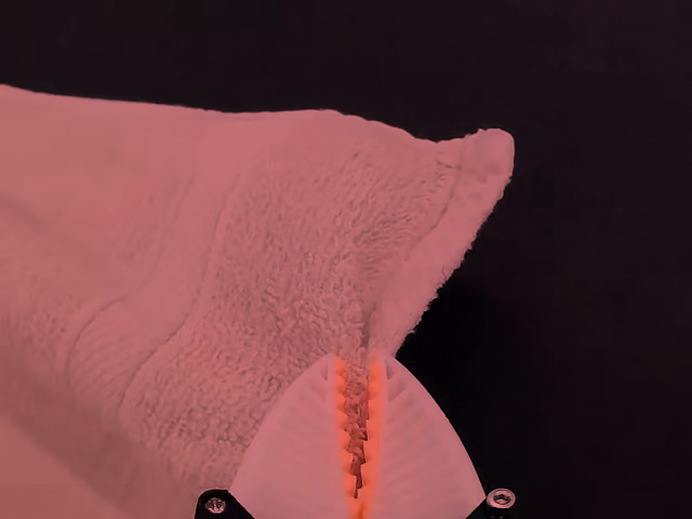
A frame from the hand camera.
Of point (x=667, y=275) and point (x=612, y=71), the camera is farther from point (x=612, y=71).
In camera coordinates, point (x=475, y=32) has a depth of 22.3 cm.
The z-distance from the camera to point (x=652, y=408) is 15.2 cm.
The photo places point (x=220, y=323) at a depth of 18.2 cm.
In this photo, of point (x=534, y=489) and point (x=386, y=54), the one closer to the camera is point (x=534, y=489).
